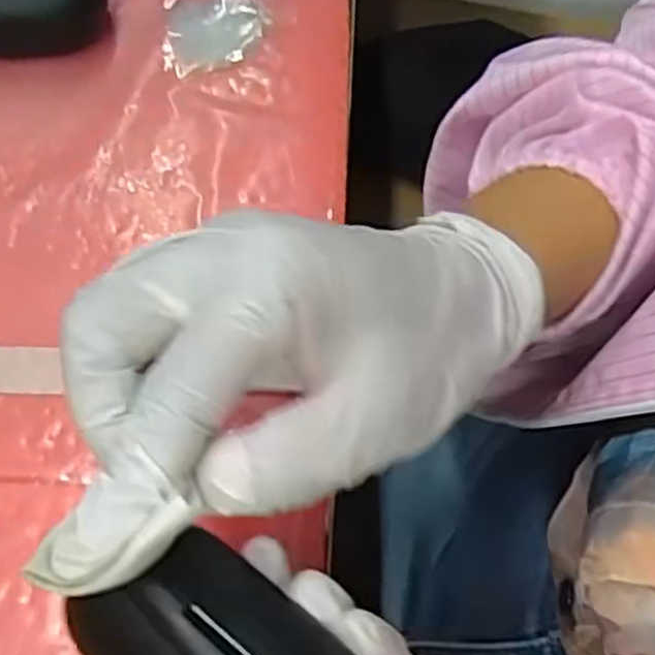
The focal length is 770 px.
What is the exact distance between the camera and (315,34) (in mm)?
377

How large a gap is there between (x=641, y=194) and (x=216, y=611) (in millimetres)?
181

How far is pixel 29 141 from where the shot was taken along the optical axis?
0.34m

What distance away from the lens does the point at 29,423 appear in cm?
28.0

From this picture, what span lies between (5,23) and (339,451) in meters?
0.27

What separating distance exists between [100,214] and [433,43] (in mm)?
327

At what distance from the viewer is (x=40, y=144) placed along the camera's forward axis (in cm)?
33.4

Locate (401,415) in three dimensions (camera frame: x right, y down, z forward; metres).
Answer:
(0.017, 0.020, 0.176)

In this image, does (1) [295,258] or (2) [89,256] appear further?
(2) [89,256]

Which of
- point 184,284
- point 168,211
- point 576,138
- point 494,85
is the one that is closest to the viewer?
point 184,284

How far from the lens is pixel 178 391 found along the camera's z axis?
16.3 cm

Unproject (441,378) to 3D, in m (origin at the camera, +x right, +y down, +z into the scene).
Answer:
(0.027, 0.012, 0.184)

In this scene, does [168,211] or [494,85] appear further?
[168,211]

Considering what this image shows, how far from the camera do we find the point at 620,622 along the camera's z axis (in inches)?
7.41

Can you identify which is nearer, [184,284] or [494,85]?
[184,284]

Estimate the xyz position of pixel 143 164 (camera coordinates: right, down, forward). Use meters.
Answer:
(-0.080, -0.070, 0.335)

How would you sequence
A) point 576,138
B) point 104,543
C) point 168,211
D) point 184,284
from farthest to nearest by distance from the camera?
1. point 168,211
2. point 576,138
3. point 184,284
4. point 104,543

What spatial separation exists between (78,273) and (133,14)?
13.9cm

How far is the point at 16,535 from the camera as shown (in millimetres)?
262

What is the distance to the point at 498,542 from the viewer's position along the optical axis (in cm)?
32.2

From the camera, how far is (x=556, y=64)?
273 mm

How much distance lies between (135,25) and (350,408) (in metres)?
0.27

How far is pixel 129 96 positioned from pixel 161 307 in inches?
7.92
